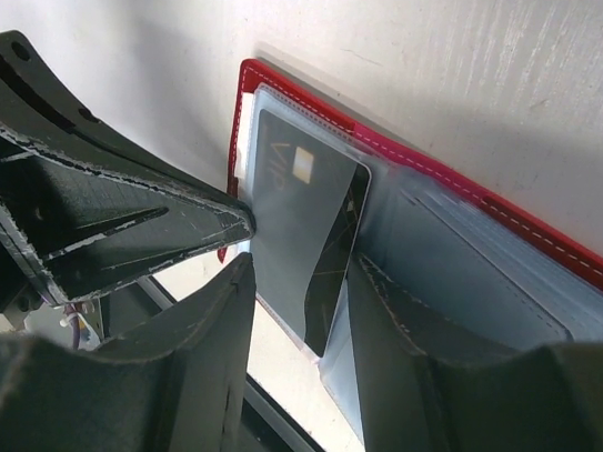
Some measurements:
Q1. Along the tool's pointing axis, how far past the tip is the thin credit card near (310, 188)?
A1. About 0.026 m

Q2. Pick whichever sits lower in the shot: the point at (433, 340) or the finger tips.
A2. The point at (433, 340)

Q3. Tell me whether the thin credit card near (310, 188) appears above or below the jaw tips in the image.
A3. Above

